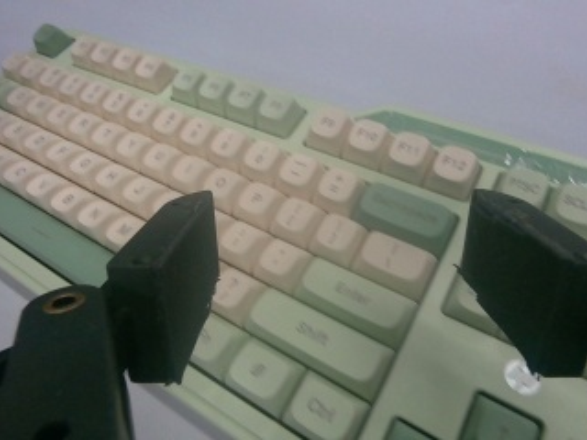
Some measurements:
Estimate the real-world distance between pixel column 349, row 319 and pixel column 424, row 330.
In the real scene, pixel column 349, row 319 and pixel column 424, row 330 are separated by 2.5 cm, point to point.
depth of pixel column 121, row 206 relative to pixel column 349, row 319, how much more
Along the optical axis, pixel column 121, row 206 is offset behind pixel column 349, row 319 by 5.0 cm.
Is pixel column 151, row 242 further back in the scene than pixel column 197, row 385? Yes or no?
no
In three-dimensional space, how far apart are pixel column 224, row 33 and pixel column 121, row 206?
The 3D distance between pixel column 224, row 33 and pixel column 121, row 206 comes to 18.1 cm.
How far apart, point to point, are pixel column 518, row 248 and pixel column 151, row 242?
The actual distance between pixel column 518, row 248 and pixel column 151, row 242 is close to 7.2 cm.
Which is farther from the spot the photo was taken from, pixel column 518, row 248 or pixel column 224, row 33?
Depth comparison of pixel column 518, row 248 and pixel column 224, row 33: the farther is pixel column 224, row 33.
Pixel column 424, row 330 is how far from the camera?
Pixel column 424, row 330 lies at roughly 12.8 cm from the camera.
